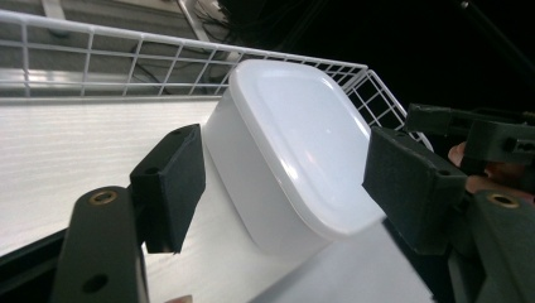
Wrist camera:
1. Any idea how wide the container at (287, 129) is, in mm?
247 mm
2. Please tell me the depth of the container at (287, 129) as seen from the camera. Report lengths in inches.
13.2 in
